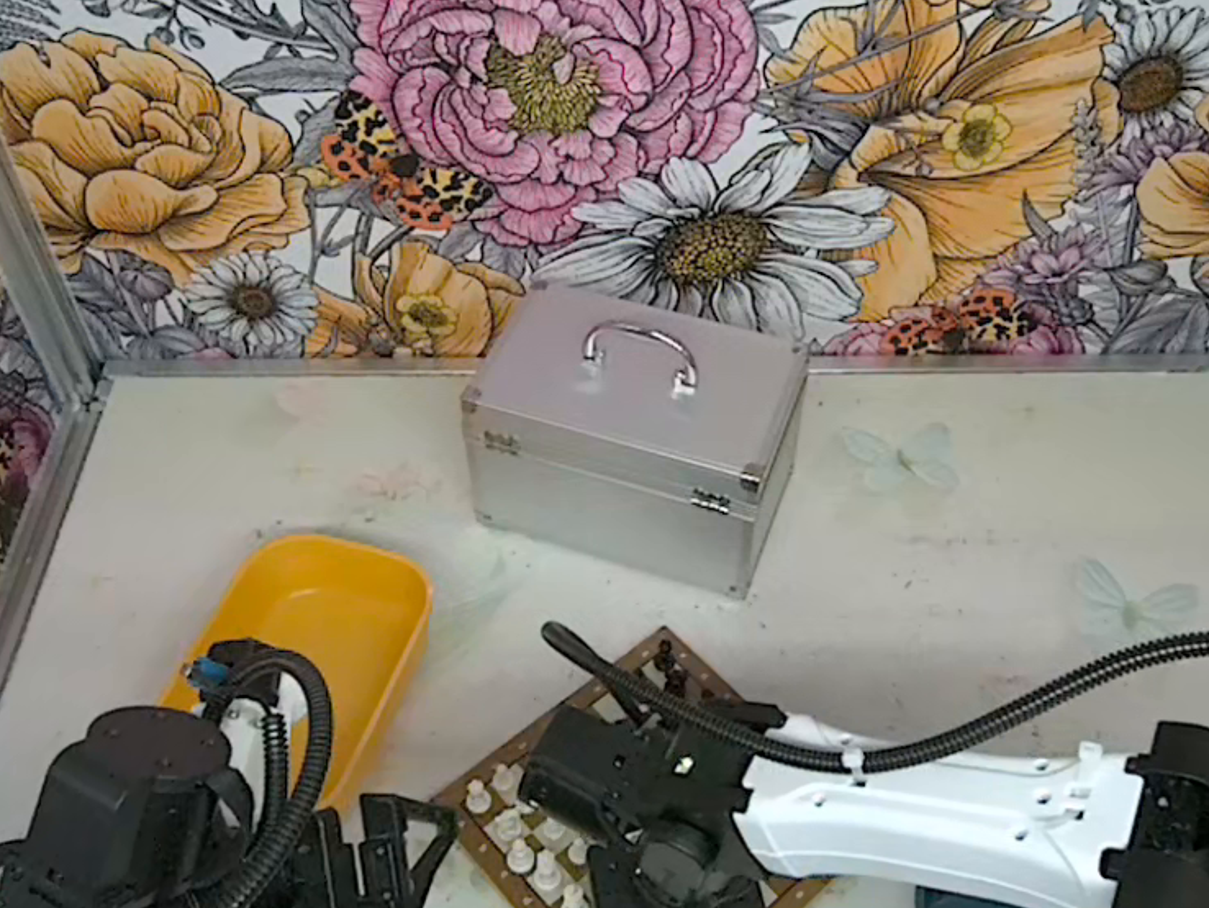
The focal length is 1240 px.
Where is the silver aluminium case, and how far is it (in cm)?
(590, 423), 99.3 cm
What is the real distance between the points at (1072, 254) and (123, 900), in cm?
102.5
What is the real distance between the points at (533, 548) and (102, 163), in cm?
51.5
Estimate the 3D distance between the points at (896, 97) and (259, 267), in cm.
61.4
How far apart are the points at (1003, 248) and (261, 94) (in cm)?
69.5
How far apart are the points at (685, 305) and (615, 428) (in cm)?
29.2
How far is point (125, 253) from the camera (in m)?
1.185
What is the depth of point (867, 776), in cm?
56.1
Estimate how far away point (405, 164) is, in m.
1.111
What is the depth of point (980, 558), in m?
1.107
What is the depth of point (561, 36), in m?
1.021
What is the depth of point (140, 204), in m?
1.143
